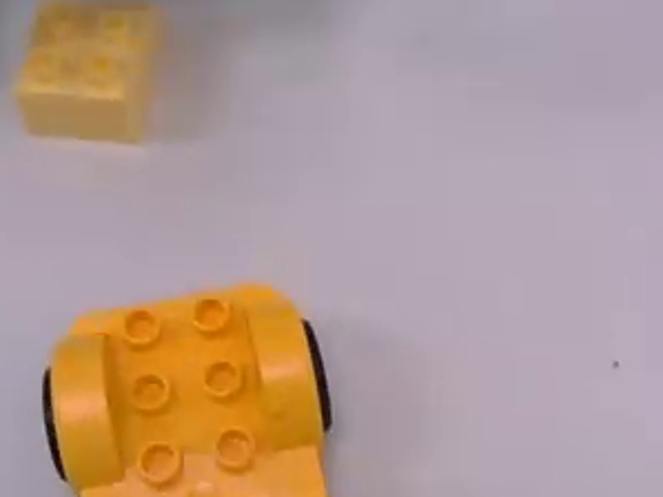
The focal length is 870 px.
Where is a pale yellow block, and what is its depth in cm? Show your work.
Pixel: (80, 87)
Edge pixels: (80, 138), (93, 3)
Apparent size = √((93 - 80)² + (138 - 3)²) = 136 px
Physical size ≈ 3.9 cm
Distance = focal length × physical size / apparent size = 870 × 3.9 / 136 = 24.9 cm
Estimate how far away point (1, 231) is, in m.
0.234
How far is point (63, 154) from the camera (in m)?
0.247
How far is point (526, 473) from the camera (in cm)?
20.3
